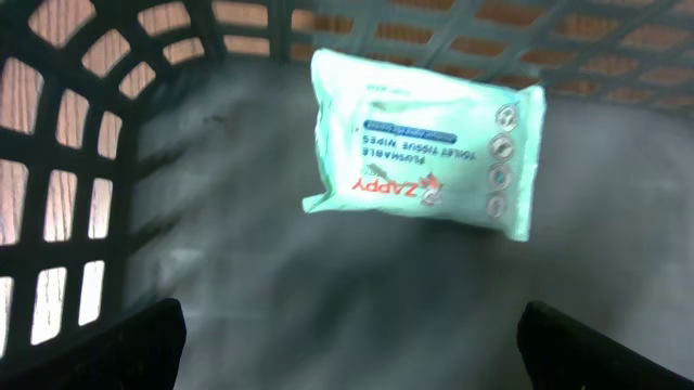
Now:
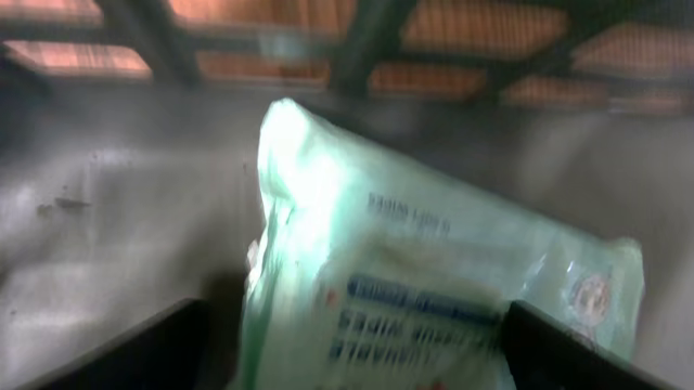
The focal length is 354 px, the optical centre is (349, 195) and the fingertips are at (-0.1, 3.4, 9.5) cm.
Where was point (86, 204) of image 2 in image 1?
[225, 118]
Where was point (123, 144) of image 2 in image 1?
[247, 91]
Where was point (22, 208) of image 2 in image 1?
[196, 119]
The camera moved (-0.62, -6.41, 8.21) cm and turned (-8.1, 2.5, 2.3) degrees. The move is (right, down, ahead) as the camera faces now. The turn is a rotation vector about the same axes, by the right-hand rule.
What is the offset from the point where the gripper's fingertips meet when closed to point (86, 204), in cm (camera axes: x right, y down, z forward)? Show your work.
Match in image 1: (225, 118)
Lens distortion: small
With the camera's turn undone = (225, 118) rotated by (8.1, -2.5, -2.3) degrees = (198, 67)
Shift in y = 67 − 204 = -137 px
Pixels from centre = 67 − 195 = -128 px
Depth = (focal length × move down − pixels from centre × move ahead) / shift = (354 × (-6.41) − (-128) × 8.21) / (-137) = (-2269.14 − (-1050.88)) / (-137) = -1218.26 / (-137) = 8.9 cm
Right of the camera = (x − centre x) × depth / focal length = (86 − 349) × 8.9 / 354 = -6.6 cm
Down from the camera = (y − centre y) × depth / focal length = (204 − 195) × 8.9 / 354 = 0.2 cm
From the fingertips = (right, down, depth) − fingertips = (-6.6, 0.2, 8.9) − (-0.1, 3.4, 9.5) = (-6.5, -3.2, -0.6) cm
Between the fingers? no
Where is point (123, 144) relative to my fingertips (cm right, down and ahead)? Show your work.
Match in image 1: (247, 91)
Lens distortion: small
With the camera's turn undone = (247, 91) rotated by (8.1, -2.5, -2.3) degrees = (219, 37)
Shift in y = 37 − 144 = -107 px
Pixels from centre = 37 − 195 = -158 px
Depth = (focal length × move down − pixels from centre × move ahead) / shift = (354 × (-6.41) − (-158) × 8.21) / (-107) = (-2269.14 − (-1297.18)) / (-107) = -971.96 / (-107) = 9.1 cm
Right of the camera = (x − centre x) × depth / focal length = (123 − 349) × 9.1 / 354 = -5.8 cm
Down from the camera = (y − centre y) × depth / focal length = (144 − 195) × 9.1 / 354 = -1.3 cm
From the fingertips = (right, down, depth) − fingertips = (-5.8, -1.3, 9.1) − (-0.1, 3.4, 9.5) = (-5.7, -4.7, -0.4) cm
Between the fingers? no
